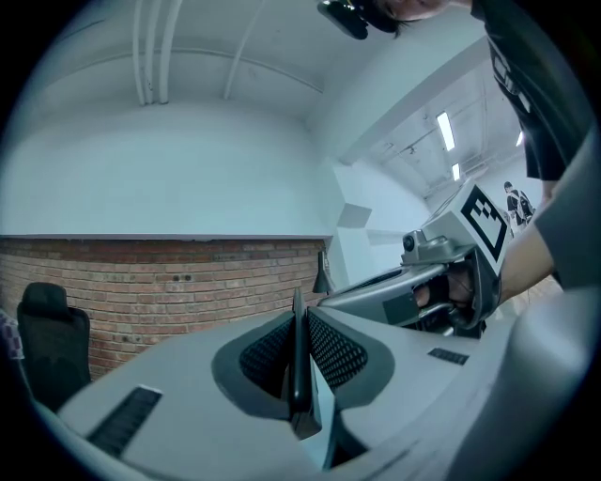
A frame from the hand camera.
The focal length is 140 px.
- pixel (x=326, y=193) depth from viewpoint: 1193 mm
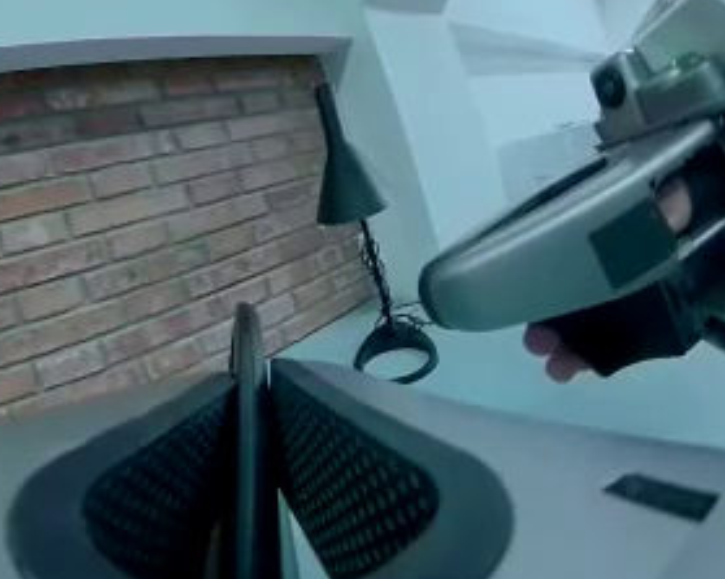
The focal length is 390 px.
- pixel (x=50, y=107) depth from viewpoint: 471 mm
